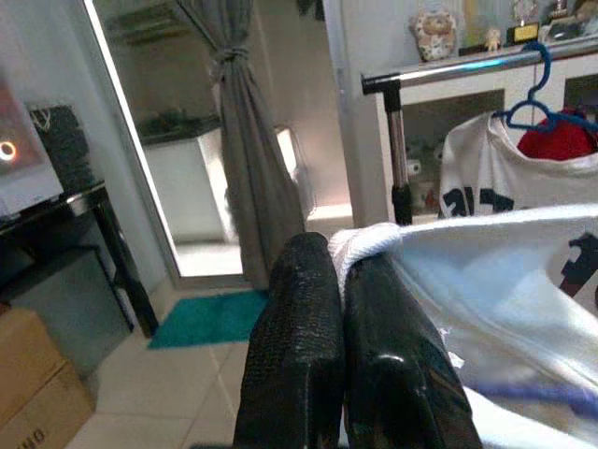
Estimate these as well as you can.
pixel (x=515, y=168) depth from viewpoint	51.7 centimeters
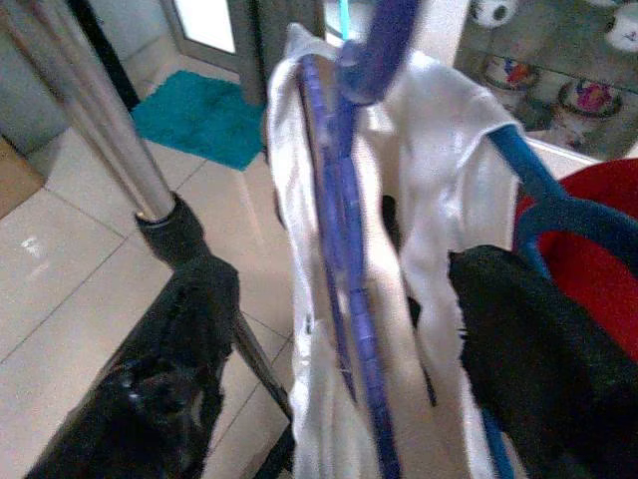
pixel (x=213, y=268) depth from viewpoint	9.0 centimeters
